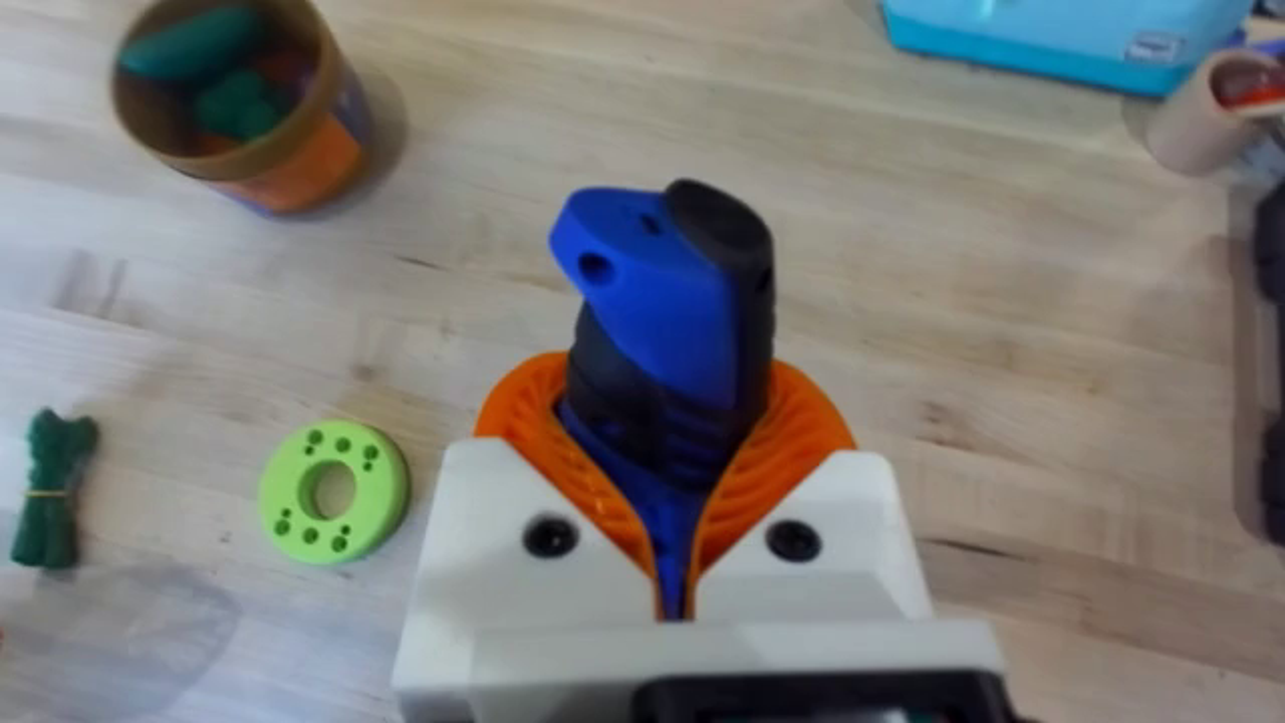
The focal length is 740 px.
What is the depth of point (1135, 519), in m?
0.45
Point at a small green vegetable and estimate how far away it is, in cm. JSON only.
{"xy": [49, 483], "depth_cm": 48.0}
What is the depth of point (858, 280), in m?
0.51
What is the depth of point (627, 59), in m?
0.57
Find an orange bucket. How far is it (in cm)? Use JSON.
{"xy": [302, 163], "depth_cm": 48.0}
